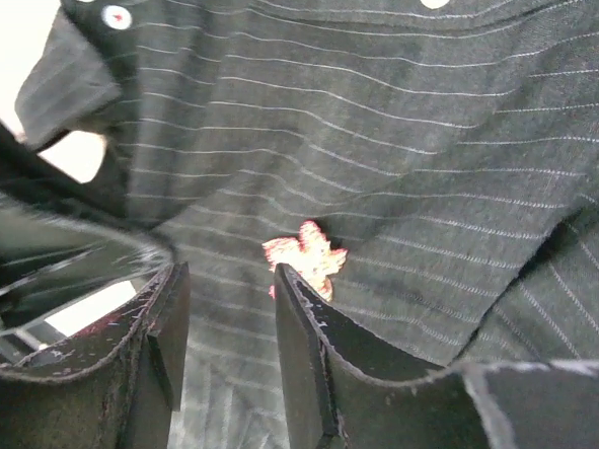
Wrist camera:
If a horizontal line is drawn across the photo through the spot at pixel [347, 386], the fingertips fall above it.
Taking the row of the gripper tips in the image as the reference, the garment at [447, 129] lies above it.
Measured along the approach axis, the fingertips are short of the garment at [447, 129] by 0.05 m.
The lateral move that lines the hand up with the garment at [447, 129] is 0.08 m right.
